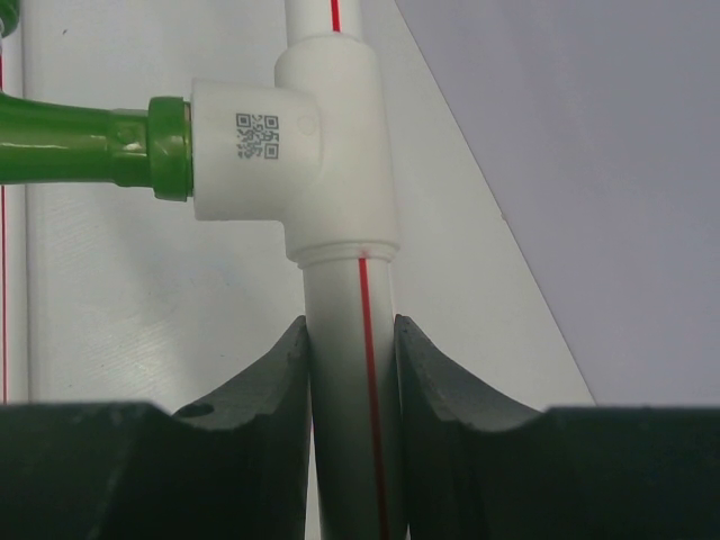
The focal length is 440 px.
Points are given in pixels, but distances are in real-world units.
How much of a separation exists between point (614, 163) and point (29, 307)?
62.4cm

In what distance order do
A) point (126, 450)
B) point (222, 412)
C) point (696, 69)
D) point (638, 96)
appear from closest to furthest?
1. point (126, 450)
2. point (222, 412)
3. point (696, 69)
4. point (638, 96)

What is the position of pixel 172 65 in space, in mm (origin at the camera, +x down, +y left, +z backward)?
(-243, 218, -503)

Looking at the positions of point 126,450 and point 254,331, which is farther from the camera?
point 254,331

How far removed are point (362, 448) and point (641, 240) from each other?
51.4 cm

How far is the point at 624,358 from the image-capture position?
591 mm

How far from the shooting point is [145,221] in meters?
0.46

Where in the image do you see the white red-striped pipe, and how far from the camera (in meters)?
(349, 293), 0.118 meters

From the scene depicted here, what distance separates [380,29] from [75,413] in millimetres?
699

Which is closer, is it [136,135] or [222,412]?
[222,412]

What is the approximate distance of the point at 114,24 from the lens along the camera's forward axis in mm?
486

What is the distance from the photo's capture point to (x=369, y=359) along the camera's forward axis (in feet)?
0.39

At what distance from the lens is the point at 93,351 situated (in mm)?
426

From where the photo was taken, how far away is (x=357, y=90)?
12.3 cm

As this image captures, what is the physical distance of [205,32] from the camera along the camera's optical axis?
52.6 centimetres

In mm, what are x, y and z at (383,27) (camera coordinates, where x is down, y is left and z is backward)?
(-359, -32, -630)

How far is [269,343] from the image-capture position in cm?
49.3

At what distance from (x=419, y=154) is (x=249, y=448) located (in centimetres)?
60.2

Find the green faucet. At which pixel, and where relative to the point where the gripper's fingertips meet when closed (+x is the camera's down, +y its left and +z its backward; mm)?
(79, 141), offset (-49, 64, 49)

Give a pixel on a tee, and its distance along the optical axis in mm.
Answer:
(332,146), 115 mm
